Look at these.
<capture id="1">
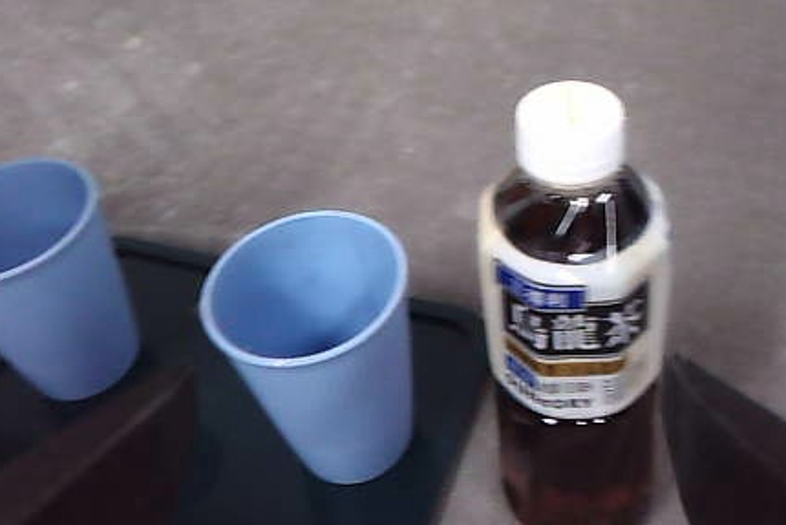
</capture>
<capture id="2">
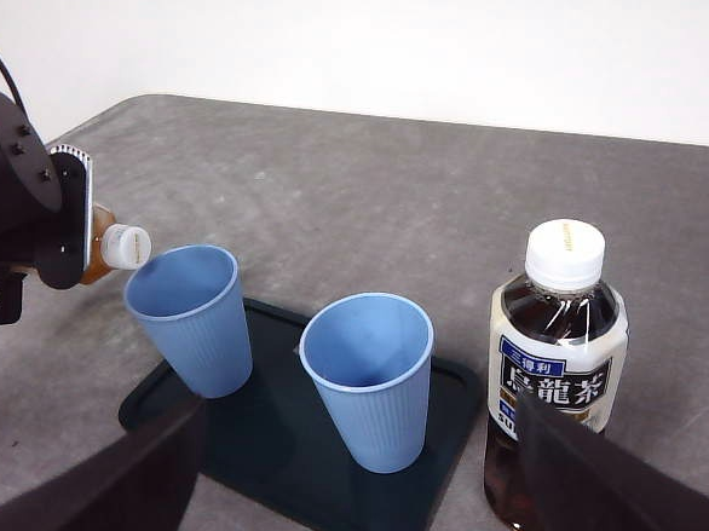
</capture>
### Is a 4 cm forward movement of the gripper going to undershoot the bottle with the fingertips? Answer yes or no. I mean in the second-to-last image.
Yes

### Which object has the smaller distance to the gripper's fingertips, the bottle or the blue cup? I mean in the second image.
The bottle

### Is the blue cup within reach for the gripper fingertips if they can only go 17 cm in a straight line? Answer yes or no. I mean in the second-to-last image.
No

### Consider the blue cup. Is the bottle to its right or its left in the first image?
Right

